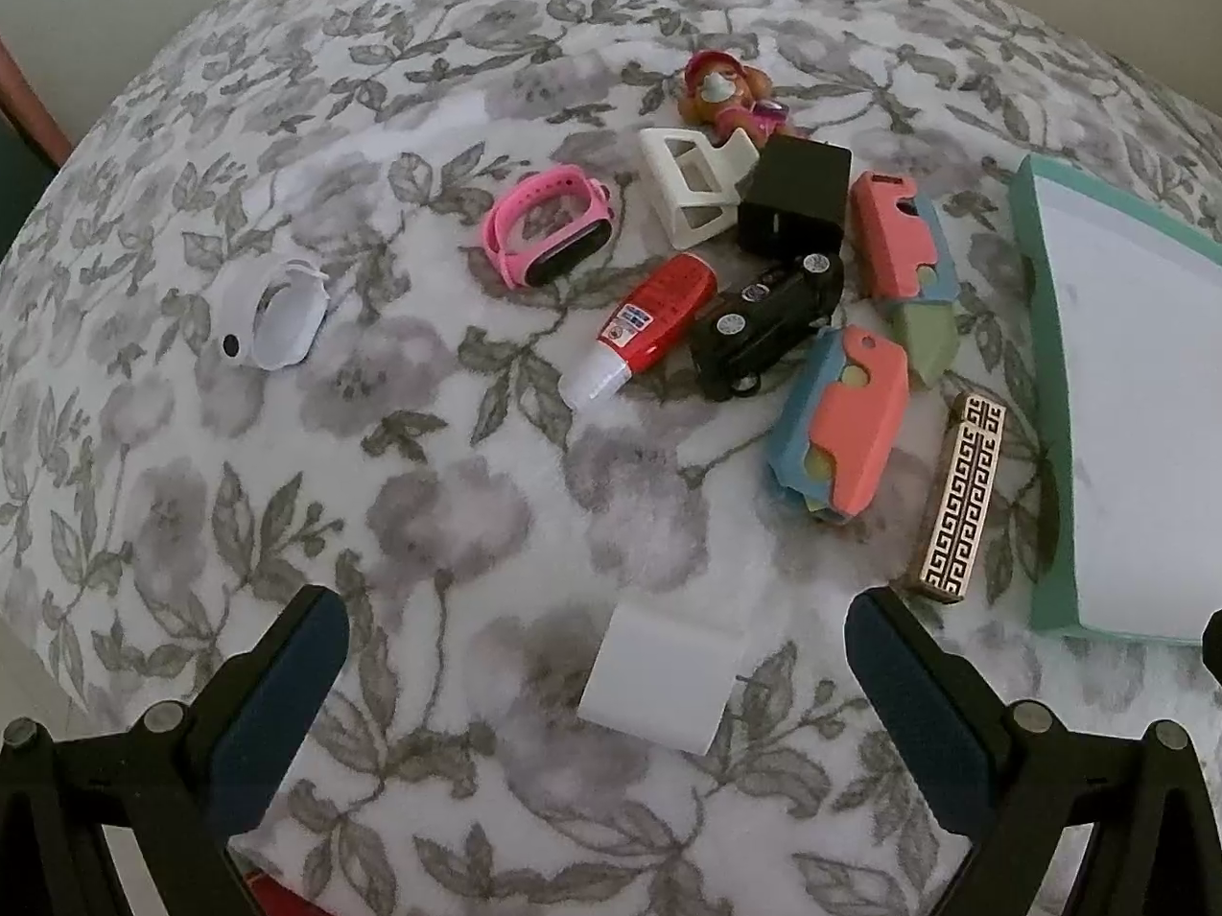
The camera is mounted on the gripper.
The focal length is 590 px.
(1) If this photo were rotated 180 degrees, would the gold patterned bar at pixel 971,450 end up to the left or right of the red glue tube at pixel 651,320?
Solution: left
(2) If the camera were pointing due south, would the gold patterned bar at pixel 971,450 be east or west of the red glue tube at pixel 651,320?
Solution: west
